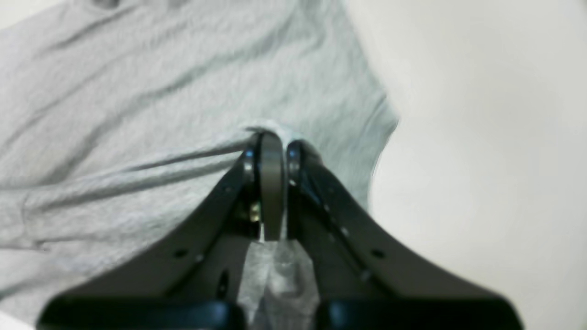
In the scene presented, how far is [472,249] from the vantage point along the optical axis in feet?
0.560

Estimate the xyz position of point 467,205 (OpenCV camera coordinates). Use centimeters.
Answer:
(12.5, 2.9, 17.9)

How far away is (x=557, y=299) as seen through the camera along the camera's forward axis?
0.509 feet

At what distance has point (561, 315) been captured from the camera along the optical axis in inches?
6.02

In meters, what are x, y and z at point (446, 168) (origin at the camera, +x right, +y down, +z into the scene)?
(0.114, 0.003, 0.188)

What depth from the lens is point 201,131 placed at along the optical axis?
237 mm

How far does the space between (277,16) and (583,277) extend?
12.19 inches

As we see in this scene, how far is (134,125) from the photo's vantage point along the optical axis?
0.808 feet

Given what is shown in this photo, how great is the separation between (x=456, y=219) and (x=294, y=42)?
8.02 inches

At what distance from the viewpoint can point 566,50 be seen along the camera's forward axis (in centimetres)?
20.0

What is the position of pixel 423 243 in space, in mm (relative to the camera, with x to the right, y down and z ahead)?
(91, 55, 176)

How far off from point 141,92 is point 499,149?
31.9 centimetres

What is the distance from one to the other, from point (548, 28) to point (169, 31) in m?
0.353

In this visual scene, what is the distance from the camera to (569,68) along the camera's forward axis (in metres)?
0.196

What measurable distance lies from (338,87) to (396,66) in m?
0.053

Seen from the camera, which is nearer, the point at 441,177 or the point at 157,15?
the point at 441,177

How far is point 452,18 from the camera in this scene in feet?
0.722

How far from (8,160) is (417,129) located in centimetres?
39.2

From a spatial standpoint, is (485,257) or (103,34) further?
(103,34)

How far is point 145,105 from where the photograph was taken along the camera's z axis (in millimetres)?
248
